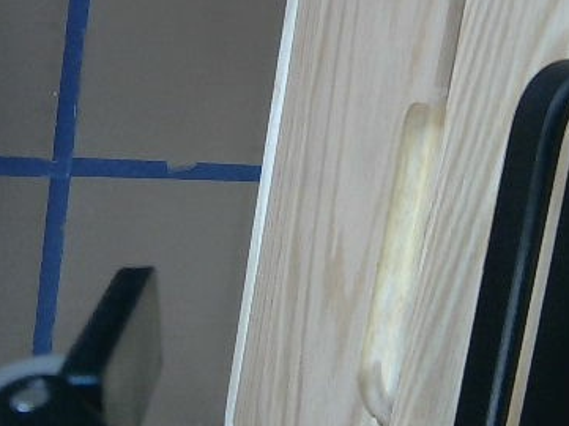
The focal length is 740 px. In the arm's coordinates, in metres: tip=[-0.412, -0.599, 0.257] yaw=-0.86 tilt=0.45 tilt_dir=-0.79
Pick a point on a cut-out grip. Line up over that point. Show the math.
Cut-out grip: pixel (394, 254)
Going straight down, the gripper lands at: (146, 107)
Error right in the picture ≈ 0.065 m
Error up in the picture ≈ -0.041 m
Picture right, in the arm's axes = (cos(yaw), sin(yaw)) = (cos(-0.86), sin(-0.86)) = (0.652, -0.758)
Picture up, in the arm's axes = (-sin(yaw), cos(yaw)) = (0.758, 0.652)
Move = error right × picture right + error up × picture up = 0.065 × (0.652, -0.758) + (-0.041) × (0.758, 0.652) = (0.011, -0.076) m
Goal = tip + move = (-0.412, -0.599) + (0.011, -0.076) = (-0.401, -0.675) m
Distance to move = √(0.011² + (-0.076)²) = 0.077 m
Lined up to begin with (within 0.02 m)? 0.077 ≥ 0.02, so no
